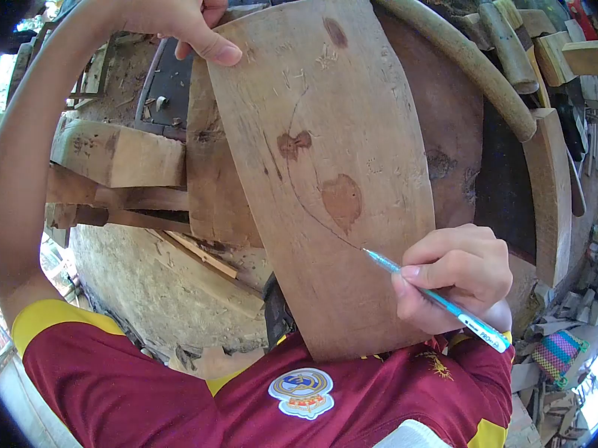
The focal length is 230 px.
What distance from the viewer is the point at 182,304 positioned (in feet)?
3.58

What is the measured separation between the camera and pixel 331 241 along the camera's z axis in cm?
17.5

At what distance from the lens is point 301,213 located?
0.558 ft

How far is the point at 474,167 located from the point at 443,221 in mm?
58

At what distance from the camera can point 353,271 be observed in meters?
0.18

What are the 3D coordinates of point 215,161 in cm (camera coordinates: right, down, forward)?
(-6.8, -5.0, 17.3)

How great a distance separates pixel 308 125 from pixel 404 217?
0.10m

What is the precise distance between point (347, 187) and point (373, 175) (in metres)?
0.02

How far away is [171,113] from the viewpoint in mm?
184

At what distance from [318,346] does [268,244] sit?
124 millimetres

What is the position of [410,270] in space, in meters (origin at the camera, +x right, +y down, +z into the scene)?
(0.075, 0.032, 0.141)

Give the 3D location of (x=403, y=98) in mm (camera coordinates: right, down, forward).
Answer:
(73, -90, 134)

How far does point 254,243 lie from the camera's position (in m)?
0.20

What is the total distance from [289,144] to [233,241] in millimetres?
96

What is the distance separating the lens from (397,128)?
143 millimetres

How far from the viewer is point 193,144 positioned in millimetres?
169

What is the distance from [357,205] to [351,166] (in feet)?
0.09

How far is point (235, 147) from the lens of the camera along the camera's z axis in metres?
0.16
